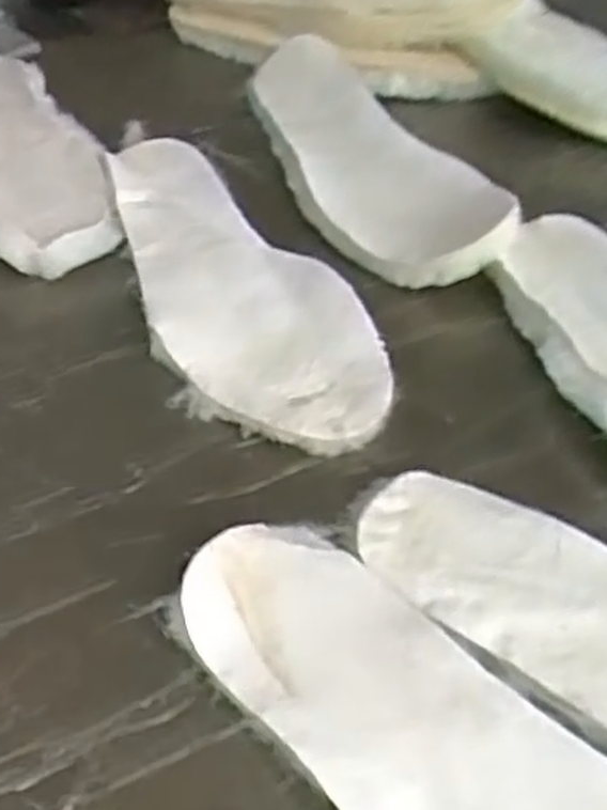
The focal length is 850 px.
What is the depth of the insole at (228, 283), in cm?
45.3
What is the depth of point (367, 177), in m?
0.50
